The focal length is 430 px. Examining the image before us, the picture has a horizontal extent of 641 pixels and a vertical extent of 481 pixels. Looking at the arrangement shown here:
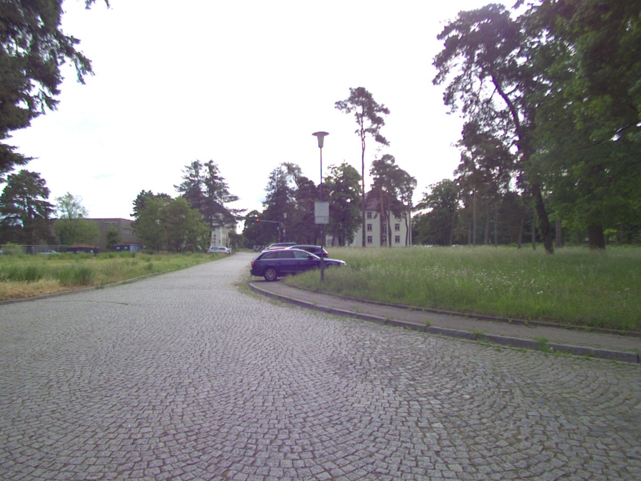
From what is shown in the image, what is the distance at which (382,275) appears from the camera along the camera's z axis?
13.4 meters

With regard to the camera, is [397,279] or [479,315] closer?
[479,315]

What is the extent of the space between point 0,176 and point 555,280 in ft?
59.9

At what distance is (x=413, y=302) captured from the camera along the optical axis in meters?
10.8

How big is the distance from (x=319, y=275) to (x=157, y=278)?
12842 mm

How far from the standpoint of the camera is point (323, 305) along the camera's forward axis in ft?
39.0

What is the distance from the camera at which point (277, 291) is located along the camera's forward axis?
51.0 feet

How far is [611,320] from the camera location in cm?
804

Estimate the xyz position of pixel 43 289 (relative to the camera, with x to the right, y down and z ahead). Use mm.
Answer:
(-9963, 1718, 14709)

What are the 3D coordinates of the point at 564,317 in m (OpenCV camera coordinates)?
(4.55, 1.40, 8.43)

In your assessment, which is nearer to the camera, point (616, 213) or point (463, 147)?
point (616, 213)

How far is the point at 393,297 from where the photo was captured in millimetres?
11510

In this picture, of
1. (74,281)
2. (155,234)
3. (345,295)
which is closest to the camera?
(345,295)

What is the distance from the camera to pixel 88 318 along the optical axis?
9.38m

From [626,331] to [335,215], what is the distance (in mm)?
70863

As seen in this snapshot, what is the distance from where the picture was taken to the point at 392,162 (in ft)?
266

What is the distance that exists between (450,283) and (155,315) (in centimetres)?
745

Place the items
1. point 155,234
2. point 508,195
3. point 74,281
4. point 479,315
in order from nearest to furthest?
1. point 479,315
2. point 74,281
3. point 508,195
4. point 155,234

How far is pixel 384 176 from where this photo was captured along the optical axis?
3055 inches

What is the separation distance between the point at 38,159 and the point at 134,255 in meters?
47.7

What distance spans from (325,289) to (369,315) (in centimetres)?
397

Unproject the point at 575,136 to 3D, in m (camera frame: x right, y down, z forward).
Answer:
(9.55, -3.81, 16.92)
